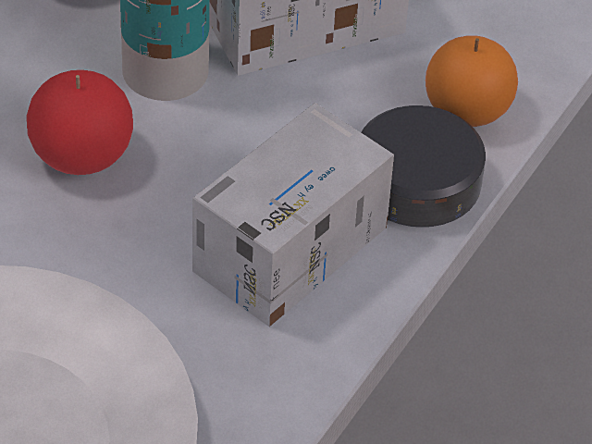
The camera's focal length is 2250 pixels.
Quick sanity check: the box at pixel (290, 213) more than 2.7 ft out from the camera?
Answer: Yes
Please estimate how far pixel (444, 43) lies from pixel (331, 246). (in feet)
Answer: roughly 0.8 ft
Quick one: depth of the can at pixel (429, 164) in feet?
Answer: Somewhere near 4.8 ft.
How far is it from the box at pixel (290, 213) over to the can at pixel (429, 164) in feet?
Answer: It comes to 0.4 ft.
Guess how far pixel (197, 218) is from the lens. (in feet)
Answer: It's roughly 4.6 ft from the lens.
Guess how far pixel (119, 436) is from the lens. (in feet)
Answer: Depth: 4.4 ft.
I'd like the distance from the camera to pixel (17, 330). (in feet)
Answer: Around 4.6 ft.
